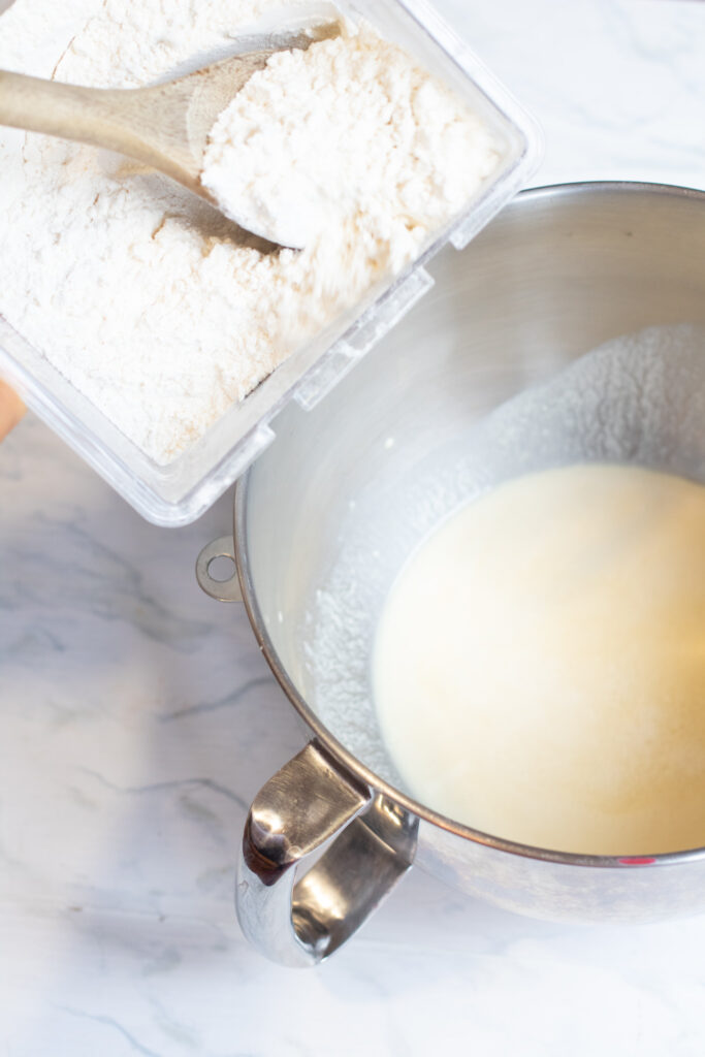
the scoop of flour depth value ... 51.7 centimeters
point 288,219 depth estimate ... 51.6 centimeters
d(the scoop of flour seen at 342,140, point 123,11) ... 9.6 centimeters
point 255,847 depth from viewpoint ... 49.3 centimeters
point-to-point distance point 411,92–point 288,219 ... 6.1 centimeters
